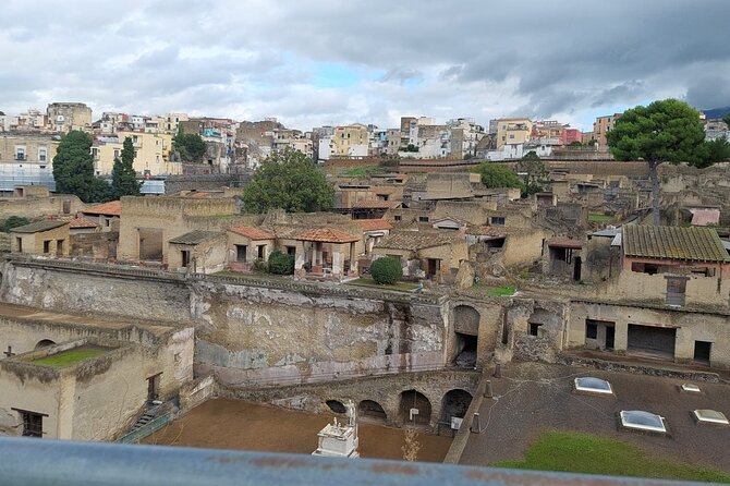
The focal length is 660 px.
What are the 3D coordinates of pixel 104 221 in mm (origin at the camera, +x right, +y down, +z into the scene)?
(-14801, -1205, 37438)

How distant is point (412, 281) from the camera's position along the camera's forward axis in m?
26.9

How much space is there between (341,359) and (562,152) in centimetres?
4835

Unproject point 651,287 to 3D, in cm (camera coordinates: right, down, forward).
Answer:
(963, 149, 2222)

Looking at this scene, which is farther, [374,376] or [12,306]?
[12,306]

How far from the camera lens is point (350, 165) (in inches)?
2936

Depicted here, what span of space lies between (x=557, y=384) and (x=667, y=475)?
598 cm

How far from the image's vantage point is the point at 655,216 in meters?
32.8

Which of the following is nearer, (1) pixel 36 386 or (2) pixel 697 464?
(2) pixel 697 464

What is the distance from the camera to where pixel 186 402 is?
72.3 ft

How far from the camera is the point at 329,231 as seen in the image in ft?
91.8

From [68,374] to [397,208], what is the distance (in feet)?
80.9

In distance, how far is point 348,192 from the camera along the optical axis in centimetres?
4375

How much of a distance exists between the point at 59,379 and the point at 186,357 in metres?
7.38

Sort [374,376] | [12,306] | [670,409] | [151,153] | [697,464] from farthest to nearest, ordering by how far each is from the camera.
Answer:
[151,153] > [12,306] > [374,376] > [670,409] > [697,464]

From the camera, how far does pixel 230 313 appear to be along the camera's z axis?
2641 cm

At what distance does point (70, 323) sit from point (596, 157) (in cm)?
5174

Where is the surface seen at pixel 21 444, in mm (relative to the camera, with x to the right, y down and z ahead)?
(-746, 436, 1433)

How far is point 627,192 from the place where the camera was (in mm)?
47594

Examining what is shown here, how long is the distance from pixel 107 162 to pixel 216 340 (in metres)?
38.8

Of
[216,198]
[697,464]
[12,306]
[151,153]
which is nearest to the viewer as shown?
[697,464]

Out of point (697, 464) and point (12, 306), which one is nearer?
point (697, 464)

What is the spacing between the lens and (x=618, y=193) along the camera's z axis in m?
47.8
